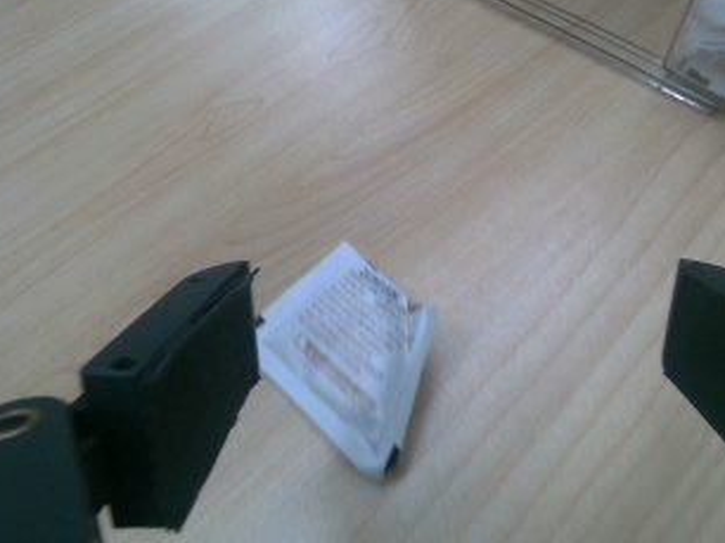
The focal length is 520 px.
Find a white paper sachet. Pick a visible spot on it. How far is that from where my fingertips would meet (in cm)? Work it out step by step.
Where the fingertips would meet: pixel (449, 292), depth ≈ 11.4 cm
White paper sachet: pixel (344, 330), depth ≈ 16.5 cm
Ahead = object depth − fingertip depth = 16.5 − 11.4 = 5.1 cm
Right of the fingertips ≈ -2.9 cm
Down from the fingertips ≈ 1.6 cm
Distance = √(ahead² + right² + down²) = √(5.1² + (-2.9)² + 1.6²) = 6.1 cm
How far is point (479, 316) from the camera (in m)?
0.17
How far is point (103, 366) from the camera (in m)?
0.06
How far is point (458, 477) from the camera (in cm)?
14.5
